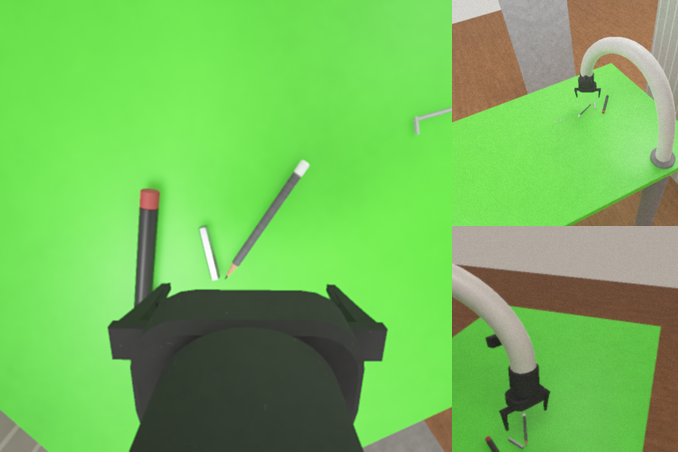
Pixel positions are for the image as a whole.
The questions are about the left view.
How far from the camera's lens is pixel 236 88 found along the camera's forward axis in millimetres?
194

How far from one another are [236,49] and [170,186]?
0.351 ft

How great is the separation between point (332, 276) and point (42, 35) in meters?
0.277

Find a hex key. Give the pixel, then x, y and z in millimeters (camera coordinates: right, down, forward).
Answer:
(432, 116), at (152, -81, 186)

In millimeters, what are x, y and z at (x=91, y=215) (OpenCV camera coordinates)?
(-105, -8, 227)

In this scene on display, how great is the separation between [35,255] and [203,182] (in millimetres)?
152

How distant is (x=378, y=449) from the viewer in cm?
113.8

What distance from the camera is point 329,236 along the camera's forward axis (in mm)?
219

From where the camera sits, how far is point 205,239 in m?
0.219

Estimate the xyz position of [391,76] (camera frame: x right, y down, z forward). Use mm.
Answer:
(119, -108, 184)

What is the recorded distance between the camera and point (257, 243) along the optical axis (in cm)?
22.5

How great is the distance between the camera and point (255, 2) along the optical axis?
179mm

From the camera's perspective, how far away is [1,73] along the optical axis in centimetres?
20.2

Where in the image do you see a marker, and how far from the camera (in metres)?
(146, 243), 0.215 metres

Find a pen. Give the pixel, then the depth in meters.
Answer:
[268, 215], 0.210 meters

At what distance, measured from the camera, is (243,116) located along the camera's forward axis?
19.8cm
